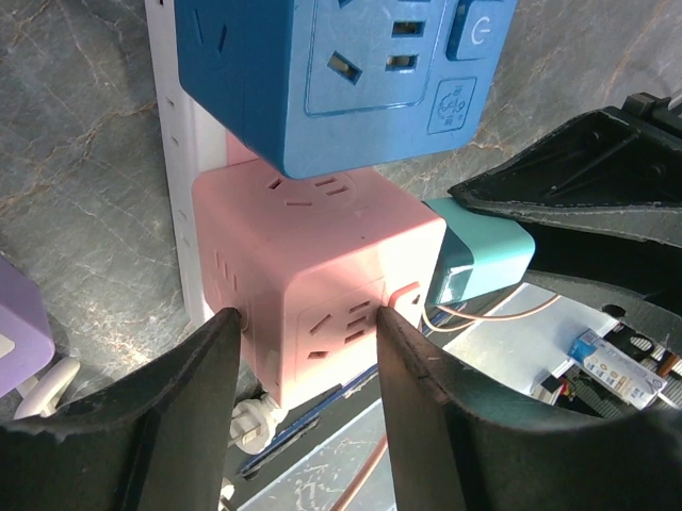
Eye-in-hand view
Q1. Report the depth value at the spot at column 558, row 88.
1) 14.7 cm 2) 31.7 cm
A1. 2

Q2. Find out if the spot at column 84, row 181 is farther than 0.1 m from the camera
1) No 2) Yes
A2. 2

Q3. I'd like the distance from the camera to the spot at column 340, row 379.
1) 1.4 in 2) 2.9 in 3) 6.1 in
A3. 3

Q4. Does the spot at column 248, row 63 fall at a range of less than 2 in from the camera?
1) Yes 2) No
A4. 2

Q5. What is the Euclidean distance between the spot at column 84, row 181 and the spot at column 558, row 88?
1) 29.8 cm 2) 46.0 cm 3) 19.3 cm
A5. 1

